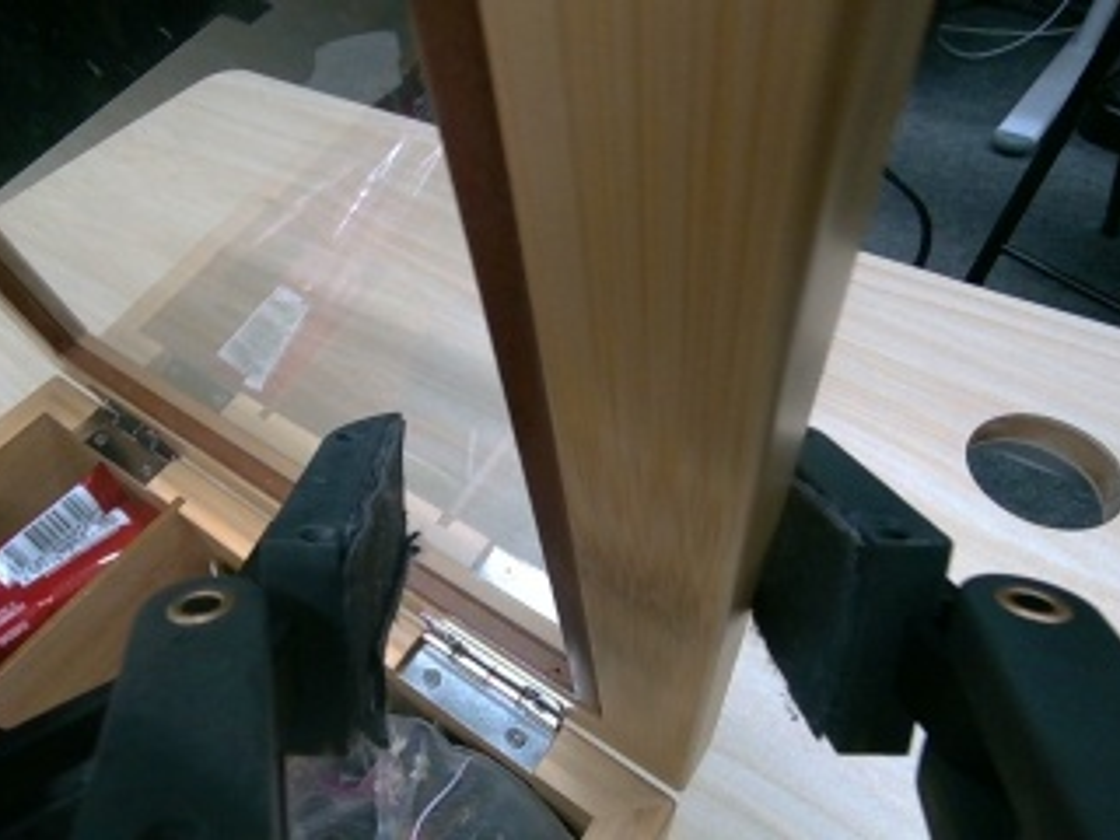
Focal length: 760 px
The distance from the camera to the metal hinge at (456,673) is 17.3 cm.
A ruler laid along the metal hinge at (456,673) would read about 3.7 cm.
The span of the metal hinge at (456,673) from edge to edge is 1.7 cm.
